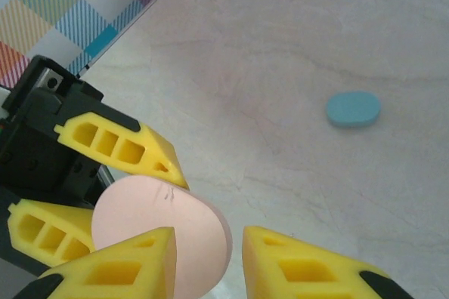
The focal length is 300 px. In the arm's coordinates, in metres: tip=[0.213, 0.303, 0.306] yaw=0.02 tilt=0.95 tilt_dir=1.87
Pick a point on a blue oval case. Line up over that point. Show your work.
Blue oval case: at (352, 109)
Spot straight below the gripper: (230, 246)
Error right in the picture: about 0.083 m
Error up in the picture: about 0.165 m
Picture right, in the arm's axes = (cos(yaw), sin(yaw)) = (cos(0.02), sin(0.02)) = (1.000, 0.020)
Picture up, in the arm's axes = (-sin(yaw), cos(yaw)) = (-0.020, 1.000)
Move = error right * picture right + error up * picture up = 0.083 * (1.000, 0.020) + 0.165 * (-0.020, 1.000) = (0.080, 0.167) m
New position = tip + move = (0.213, 0.303) + (0.080, 0.167) = (0.293, 0.470) m
Length of the move = sqrt(0.080^2 + 0.167^2) = 0.185 m
Lined up before moving (within 0.02 m)? 0.185 >= 0.02, so no
